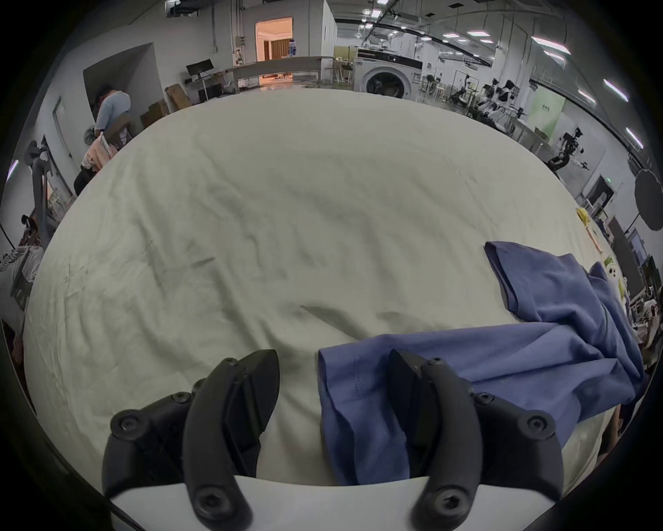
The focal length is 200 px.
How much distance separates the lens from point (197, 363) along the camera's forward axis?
96 millimetres

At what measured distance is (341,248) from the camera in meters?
0.15

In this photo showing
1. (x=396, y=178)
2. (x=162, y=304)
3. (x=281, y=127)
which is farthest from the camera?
(x=281, y=127)

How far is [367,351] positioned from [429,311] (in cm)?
5.2

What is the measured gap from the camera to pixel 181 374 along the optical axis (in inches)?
3.52

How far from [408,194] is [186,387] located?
25.5 centimetres

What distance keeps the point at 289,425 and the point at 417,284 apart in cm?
12.9

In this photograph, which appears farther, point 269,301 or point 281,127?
point 281,127

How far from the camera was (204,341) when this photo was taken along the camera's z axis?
10.4cm

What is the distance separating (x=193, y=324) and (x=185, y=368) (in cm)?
3.0

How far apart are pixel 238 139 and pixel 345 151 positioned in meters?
0.17

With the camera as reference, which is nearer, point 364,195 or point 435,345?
point 435,345

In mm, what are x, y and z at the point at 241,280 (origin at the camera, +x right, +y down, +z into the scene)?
(-63, 10, 128)

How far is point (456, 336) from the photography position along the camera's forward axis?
13.0cm

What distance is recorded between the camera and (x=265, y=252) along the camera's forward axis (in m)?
0.14

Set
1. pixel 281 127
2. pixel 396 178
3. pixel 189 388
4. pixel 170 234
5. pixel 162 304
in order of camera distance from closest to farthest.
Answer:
pixel 189 388, pixel 162 304, pixel 170 234, pixel 396 178, pixel 281 127

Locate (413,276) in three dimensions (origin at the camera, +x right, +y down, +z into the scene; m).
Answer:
(0.062, 0.008, 0.140)

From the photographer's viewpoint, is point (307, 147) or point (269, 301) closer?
point (269, 301)

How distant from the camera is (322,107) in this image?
0.35 meters

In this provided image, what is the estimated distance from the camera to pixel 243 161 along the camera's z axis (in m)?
0.20

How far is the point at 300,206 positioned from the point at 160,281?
0.453ft

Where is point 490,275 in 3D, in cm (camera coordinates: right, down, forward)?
(14.9, 0.9, 14.5)

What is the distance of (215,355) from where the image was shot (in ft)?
0.33
